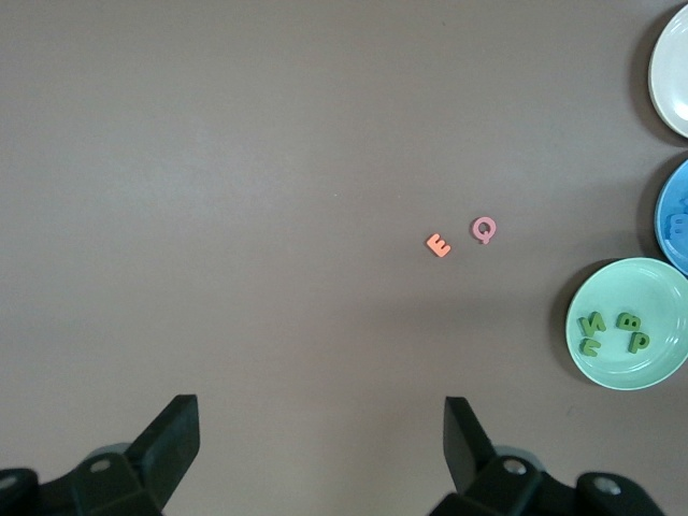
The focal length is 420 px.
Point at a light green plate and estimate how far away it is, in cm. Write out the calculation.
Location: (646, 289)
Opposite edges: (626, 259), (626, 389)
Apparent size = 389 − 259 = 130 px
Physical size ≈ 19.7 cm
Distance = focal length × physical size ÷ apparent size = 420 × 19.7 ÷ 130 = 63.6 cm
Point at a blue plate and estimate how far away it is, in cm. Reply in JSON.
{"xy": [672, 203], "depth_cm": 59.2}
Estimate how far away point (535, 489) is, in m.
0.10
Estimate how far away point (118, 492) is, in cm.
9.2
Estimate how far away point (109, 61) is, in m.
0.56
